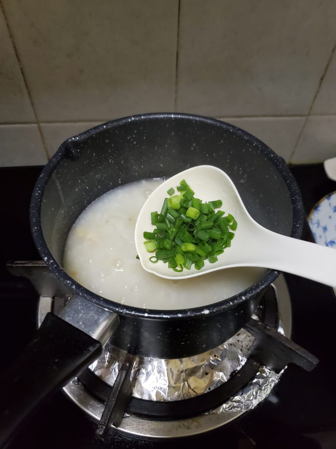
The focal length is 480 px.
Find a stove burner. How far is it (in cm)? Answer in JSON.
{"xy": [187, 407], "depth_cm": 34.4}
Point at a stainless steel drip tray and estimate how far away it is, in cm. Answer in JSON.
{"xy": [182, 377], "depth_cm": 35.6}
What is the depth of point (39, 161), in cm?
48.9
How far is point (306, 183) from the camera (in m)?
0.495
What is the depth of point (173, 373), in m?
0.357
